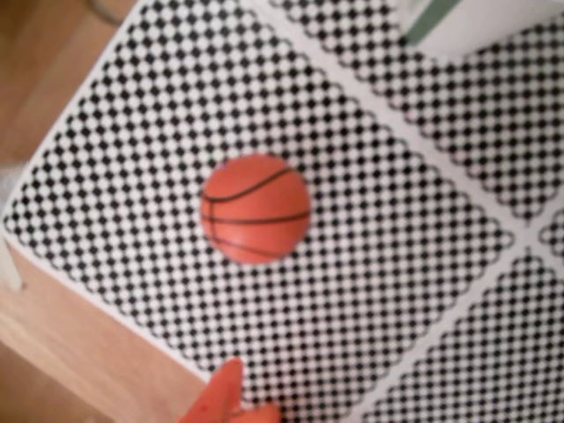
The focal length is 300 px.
- The bare wooden table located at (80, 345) and the basketball: which one is nearer to the camera?
- The basketball is closer.
- To grasp the basketball, what opening width is needed, in mm? Roughly is fine.
- The basketball: about 56 mm.
- What's the spatial distance between the basketball located at (256, 209) and the bare wooden table, in mm? Roughly is fine.
- Around 183 mm, point to point.
